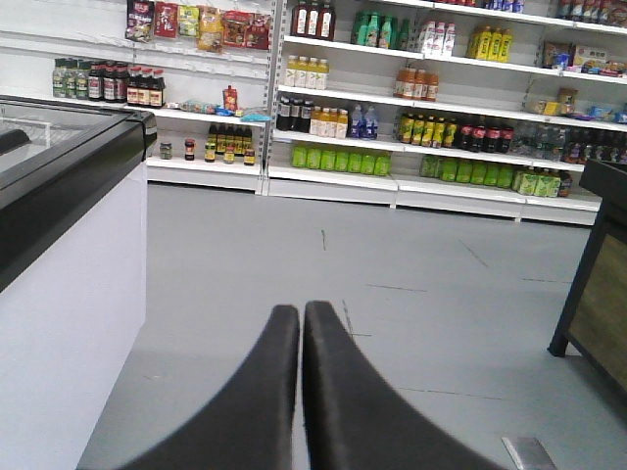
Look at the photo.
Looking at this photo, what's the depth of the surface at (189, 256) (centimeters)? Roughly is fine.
Roughly 231 cm.
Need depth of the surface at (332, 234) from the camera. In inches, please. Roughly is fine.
Roughly 109 in.
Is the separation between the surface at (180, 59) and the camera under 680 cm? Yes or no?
Yes.
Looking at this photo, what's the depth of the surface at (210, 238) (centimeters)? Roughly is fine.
Roughly 253 cm.
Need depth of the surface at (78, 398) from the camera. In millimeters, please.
Roughly 708 mm.
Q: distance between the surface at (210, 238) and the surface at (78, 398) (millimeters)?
Roughly 1838 mm.
